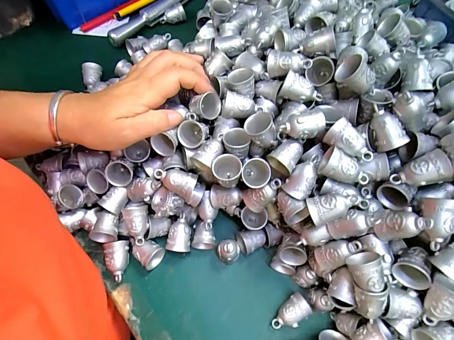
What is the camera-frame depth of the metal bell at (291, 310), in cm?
27.3
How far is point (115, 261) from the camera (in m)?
0.272
